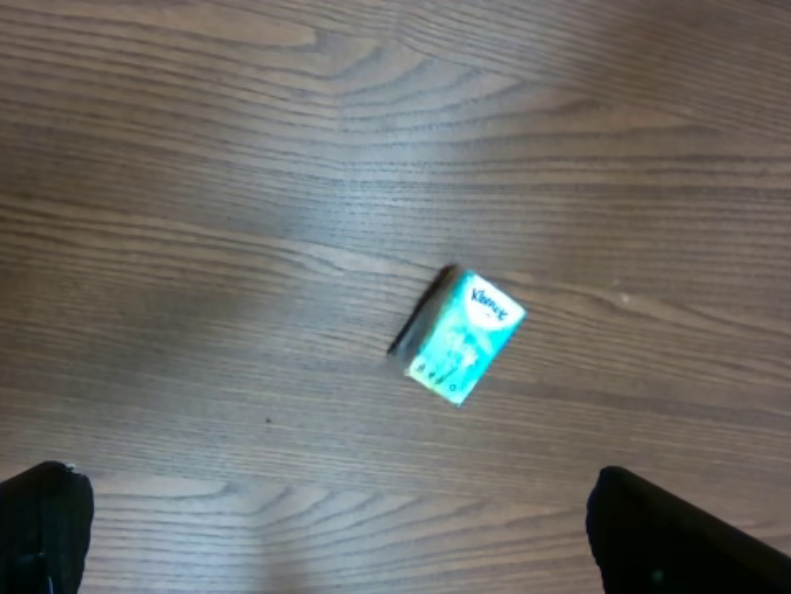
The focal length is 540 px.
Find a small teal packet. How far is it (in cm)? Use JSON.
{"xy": [467, 320], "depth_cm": 32.4}
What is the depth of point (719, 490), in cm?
41.6
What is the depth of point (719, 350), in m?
0.391
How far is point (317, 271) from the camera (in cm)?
33.3
